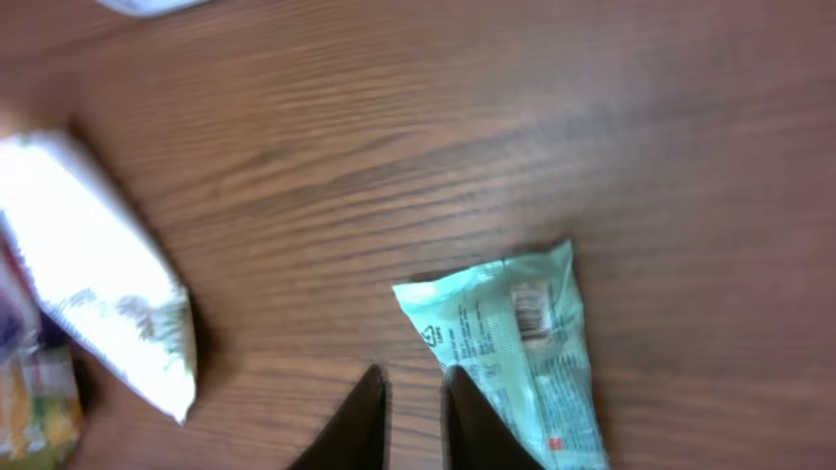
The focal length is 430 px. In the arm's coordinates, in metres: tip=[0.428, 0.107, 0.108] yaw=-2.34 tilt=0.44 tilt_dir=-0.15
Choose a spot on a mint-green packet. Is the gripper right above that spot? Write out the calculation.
Mint-green packet: pixel (494, 315)
Going straight down, the gripper lands at: (473, 294)
Error right in the image ≈ 0.009 m
Error up in the image ≈ -0.008 m
Image right, in the arm's axes = (cos(yaw), sin(yaw)) = (cos(-2.34), sin(-2.34)) = (-0.696, -0.718)
Image up, in the arm's axes = (-sin(yaw), cos(yaw)) = (0.718, -0.696)
Move = error right * image right + error up * image up = 0.009 * (-0.696, -0.718) + (-0.008) * (0.718, -0.696) = (-0.012, -0.001) m
Goal = tip + move = (0.428, 0.107) + (-0.012, -0.001) = (0.416, 0.106) m
Distance to move = sqrt((-0.012)^2 + (-0.001)^2) = 0.012 m
Lined up (within 0.02 m)? 0.012 < 0.02, so yes
